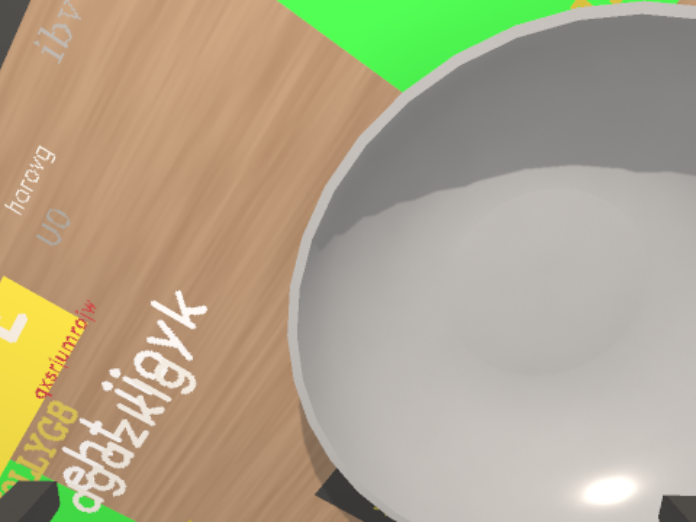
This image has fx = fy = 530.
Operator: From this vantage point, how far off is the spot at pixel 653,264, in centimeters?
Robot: about 20 centimeters
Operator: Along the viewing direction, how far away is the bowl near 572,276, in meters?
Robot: about 0.20 meters
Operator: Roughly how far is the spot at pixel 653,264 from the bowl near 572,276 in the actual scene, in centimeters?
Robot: about 3 centimeters
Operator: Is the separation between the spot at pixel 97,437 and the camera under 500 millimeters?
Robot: yes
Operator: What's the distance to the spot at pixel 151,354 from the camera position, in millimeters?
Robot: about 218 millimeters
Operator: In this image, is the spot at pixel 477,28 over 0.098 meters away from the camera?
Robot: yes
